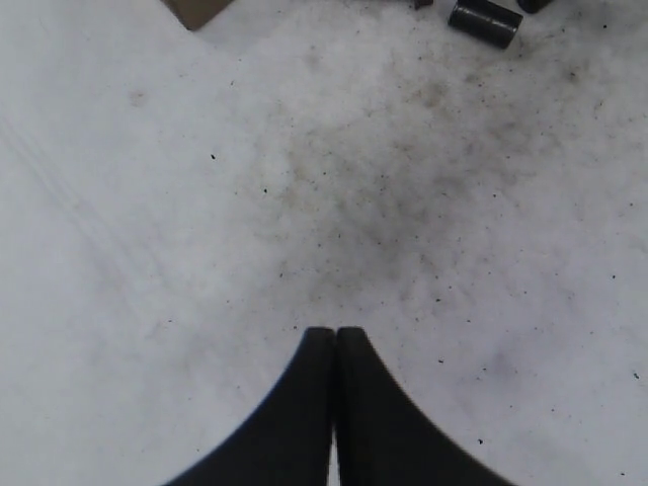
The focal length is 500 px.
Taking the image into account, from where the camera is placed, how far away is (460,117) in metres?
0.261

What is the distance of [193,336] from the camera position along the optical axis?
251mm

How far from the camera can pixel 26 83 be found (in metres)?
0.278

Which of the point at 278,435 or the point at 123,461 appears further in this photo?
the point at 123,461

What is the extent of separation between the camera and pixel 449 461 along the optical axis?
67 mm

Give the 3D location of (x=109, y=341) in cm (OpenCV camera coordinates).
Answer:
(-10.8, 6.1, 25.4)

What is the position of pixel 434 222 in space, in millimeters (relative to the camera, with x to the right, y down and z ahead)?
(56, 0, 253)

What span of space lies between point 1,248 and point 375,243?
19.5 cm

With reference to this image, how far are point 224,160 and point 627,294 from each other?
21.0 cm

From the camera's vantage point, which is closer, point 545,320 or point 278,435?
point 278,435

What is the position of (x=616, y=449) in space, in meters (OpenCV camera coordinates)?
(0.134, 0.105, 0.231)

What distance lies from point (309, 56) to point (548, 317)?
0.593 ft

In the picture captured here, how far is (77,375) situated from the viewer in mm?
252

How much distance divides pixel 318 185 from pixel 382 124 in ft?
0.154

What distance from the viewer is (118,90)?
27.4cm

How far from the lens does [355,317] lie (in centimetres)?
24.8

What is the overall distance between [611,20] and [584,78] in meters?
0.035

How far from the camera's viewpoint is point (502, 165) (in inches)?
10.06

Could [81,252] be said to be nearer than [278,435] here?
No

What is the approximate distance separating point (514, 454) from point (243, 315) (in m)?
0.143

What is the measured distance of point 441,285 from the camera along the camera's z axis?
0.248 metres
